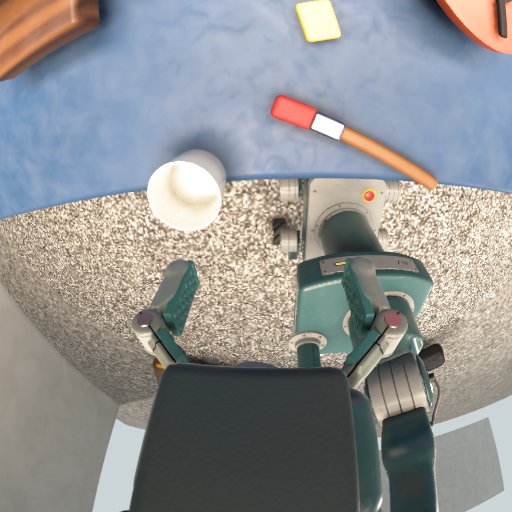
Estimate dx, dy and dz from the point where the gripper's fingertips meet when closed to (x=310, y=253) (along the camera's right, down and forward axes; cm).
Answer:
(18.3, -1.5, 75.6)

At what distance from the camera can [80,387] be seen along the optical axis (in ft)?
10.35

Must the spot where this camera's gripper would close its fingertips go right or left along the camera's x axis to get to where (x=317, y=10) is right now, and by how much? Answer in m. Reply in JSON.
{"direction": "right", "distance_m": 0.058}

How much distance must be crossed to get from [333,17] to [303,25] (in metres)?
0.04

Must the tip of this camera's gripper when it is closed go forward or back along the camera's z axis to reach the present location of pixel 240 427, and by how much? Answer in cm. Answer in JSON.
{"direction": "back", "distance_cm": 9.0}

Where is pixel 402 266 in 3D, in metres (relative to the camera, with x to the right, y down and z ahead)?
(0.287, 0.021, 0.445)

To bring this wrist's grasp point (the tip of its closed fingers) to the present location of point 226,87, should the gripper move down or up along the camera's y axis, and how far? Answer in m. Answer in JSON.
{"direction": "up", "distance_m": 0.199}

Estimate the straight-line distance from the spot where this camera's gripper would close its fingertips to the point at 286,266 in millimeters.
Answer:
1412

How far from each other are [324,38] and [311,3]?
4.4cm

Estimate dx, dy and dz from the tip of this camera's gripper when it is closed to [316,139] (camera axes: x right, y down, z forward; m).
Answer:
(0.066, -0.147, 0.160)

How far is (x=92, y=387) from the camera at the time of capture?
3.45 metres

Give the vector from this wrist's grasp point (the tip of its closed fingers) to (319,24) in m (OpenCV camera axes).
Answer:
(0.060, -0.250, 0.065)

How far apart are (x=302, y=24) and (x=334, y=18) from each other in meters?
0.04

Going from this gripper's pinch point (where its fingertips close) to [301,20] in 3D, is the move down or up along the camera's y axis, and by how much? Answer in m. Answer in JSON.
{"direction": "up", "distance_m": 0.254}

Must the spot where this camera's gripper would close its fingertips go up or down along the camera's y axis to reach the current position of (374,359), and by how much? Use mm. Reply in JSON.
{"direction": "down", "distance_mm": 27}

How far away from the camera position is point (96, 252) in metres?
1.55

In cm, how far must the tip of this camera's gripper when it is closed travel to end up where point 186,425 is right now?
9.3

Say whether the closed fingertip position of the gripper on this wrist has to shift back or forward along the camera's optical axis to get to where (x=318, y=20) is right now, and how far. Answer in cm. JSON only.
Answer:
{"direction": "forward", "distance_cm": 6.2}

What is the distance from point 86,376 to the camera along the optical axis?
10.883ft

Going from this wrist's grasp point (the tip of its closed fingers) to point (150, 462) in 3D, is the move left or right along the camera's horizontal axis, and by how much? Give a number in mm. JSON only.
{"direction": "left", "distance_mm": 21}
